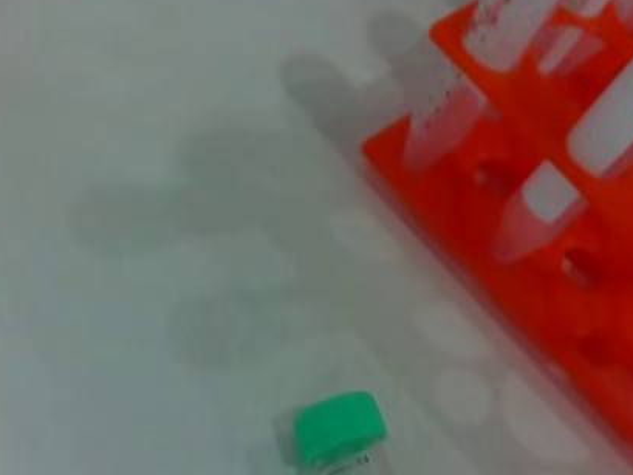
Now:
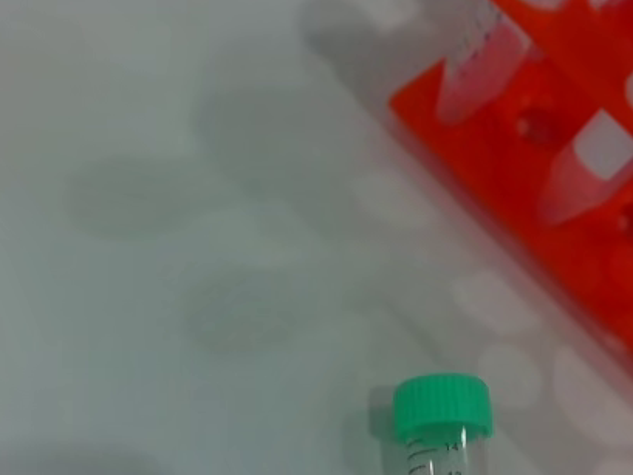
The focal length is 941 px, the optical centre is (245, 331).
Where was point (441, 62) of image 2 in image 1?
[408, 115]
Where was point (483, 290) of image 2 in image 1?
[441, 319]
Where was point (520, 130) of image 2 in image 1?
[478, 179]
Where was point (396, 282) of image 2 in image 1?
[363, 309]
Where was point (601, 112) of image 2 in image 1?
[545, 162]
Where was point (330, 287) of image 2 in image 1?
[303, 311]
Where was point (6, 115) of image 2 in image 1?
[14, 145]
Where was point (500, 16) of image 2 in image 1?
[460, 76]
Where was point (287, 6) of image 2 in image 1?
[270, 61]
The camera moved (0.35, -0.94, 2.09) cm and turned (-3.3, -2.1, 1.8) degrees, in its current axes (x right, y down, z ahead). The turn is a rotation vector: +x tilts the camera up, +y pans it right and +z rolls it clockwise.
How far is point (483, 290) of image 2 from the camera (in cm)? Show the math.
Same point in image 1: (441, 319)
Lens distortion: small
Without the rotation = (441, 319) rotated by (3.3, 2.1, -1.8) degrees = (477, 258)
Shift in y = 258 - 290 = -32 px
Pixels from centre = 258 - 331 = -73 px
Depth = (focal length * move down - pixels from centre * move ahead) / shift = (941 * (-0.94) - (-73) * 2.09) / (-32) = (-884.54 - (-152.57)) / (-32) = -731.97 / (-32) = 22.9 cm
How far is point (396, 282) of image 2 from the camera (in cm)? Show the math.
Same point in image 1: (363, 309)
Lens distortion: small
Without the rotation = (363, 309) rotated by (3.3, 2.1, -1.8) degrees = (397, 250)
Shift in y = 250 - 282 = -32 px
Pixels from centre = 250 - 331 = -81 px
Depth = (focal length * move down - pixels from centre * move ahead) / shift = (941 * (-0.94) - (-81) * 2.09) / (-32) = (-884.54 - (-169.29)) / (-32) = -715.25 / (-32) = 22.4 cm
